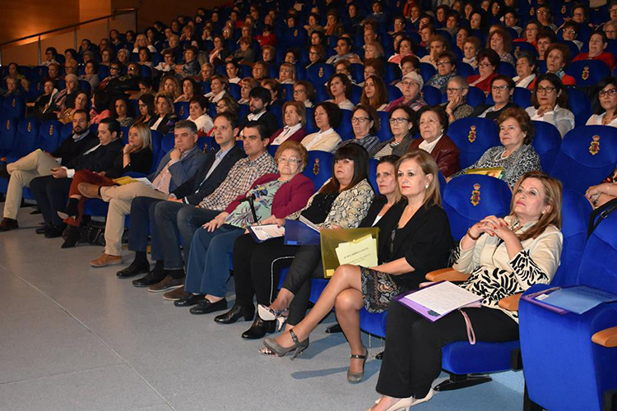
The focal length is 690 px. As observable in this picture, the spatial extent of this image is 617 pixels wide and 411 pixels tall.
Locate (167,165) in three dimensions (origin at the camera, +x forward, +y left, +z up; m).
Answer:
(5.22, 1.06, 0.30)

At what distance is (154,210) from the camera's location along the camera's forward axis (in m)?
4.59

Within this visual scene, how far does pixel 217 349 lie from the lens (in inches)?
130

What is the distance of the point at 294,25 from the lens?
10688 mm

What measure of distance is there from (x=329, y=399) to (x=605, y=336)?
1.15 meters

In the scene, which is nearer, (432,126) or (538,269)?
(538,269)

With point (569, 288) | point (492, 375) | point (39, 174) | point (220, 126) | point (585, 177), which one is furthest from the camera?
point (39, 174)

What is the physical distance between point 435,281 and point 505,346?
1.44 ft

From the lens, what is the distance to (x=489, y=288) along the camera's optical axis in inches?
104

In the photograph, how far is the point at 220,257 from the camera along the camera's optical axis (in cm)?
394

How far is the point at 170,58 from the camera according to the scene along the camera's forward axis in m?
10.0

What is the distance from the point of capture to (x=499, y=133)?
12.9ft

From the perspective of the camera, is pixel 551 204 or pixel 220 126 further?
pixel 220 126

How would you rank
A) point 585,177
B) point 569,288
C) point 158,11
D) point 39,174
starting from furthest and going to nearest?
point 158,11
point 39,174
point 585,177
point 569,288

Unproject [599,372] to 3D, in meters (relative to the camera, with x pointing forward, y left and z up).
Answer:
(2.08, -0.87, -0.50)

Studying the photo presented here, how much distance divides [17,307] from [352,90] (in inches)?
132

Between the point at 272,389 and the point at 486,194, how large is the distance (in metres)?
1.24

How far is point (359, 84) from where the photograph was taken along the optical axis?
7.07 metres

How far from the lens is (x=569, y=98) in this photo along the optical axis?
486 centimetres

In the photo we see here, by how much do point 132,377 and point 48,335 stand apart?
75 centimetres

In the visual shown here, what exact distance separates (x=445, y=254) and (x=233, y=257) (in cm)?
127

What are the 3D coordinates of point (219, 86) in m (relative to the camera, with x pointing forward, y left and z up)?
(7.32, 0.94, 1.25)

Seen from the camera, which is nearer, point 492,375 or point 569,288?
point 569,288
